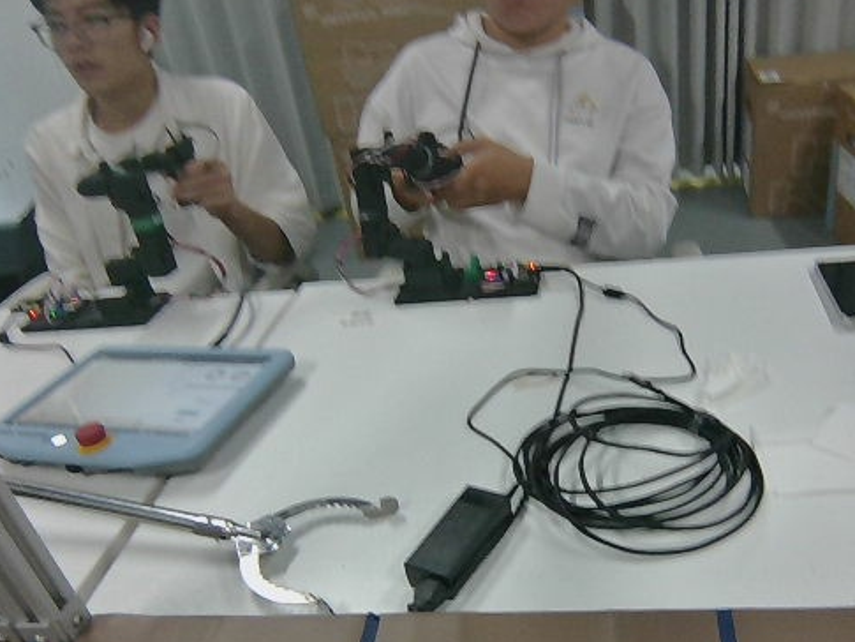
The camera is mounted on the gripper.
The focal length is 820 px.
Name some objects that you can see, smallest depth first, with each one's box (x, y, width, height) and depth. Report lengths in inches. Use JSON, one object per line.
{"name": "black power adapter", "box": [404, 487, 111, 125], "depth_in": 27.8}
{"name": "metal reacher grabber tool", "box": [5, 480, 393, 134], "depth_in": 29.0}
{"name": "coiled black cable", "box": [469, 268, 296, 288], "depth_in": 30.4}

